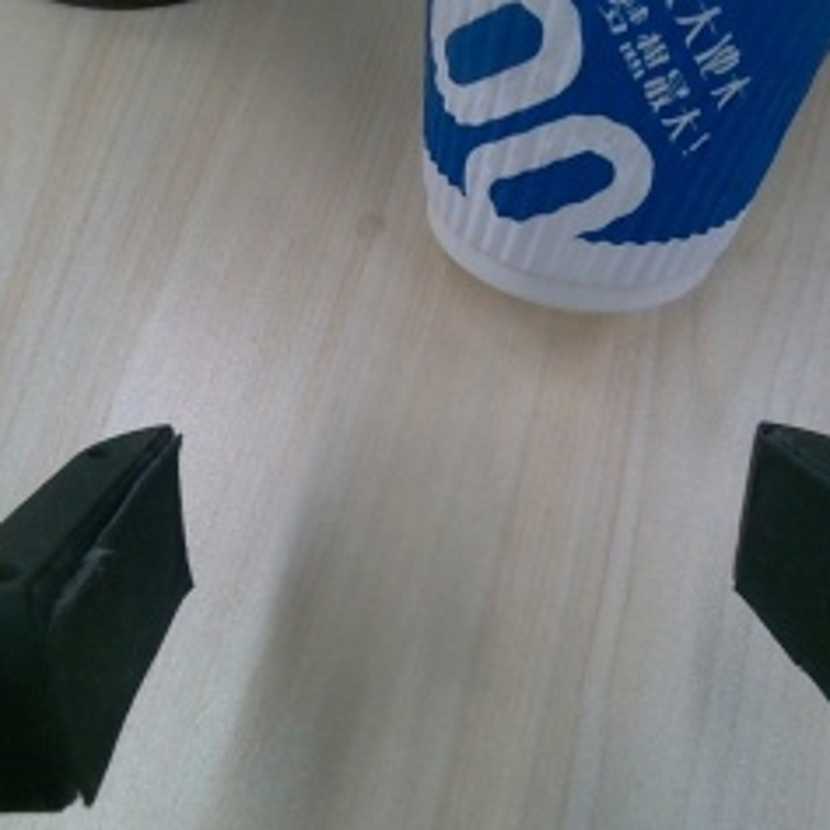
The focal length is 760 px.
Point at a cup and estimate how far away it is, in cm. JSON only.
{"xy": [614, 106], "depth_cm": 11.0}
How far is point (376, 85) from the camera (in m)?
0.173
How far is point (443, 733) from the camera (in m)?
0.141
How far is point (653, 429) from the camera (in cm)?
15.6
